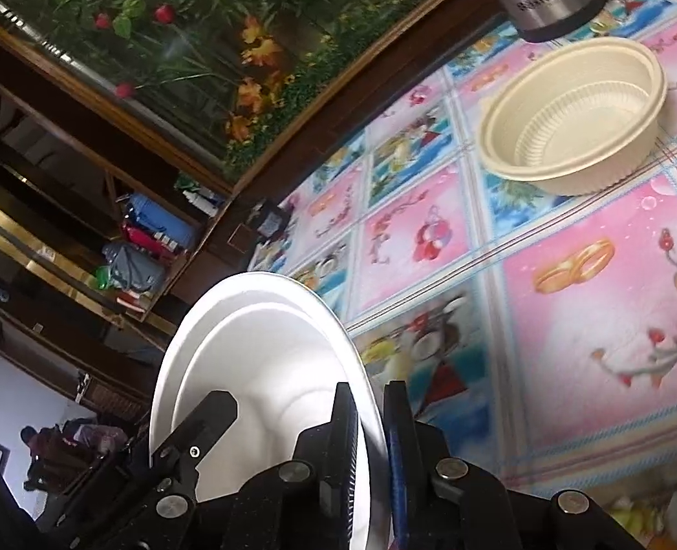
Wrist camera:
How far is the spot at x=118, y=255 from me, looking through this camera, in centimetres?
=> 174.3
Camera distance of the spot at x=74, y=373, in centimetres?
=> 396.3
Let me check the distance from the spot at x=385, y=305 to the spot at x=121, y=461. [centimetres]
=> 22.5
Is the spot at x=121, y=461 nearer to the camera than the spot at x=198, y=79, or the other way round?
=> spot at x=121, y=461
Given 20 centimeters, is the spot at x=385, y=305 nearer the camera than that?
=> no
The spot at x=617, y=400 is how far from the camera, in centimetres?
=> 13.9
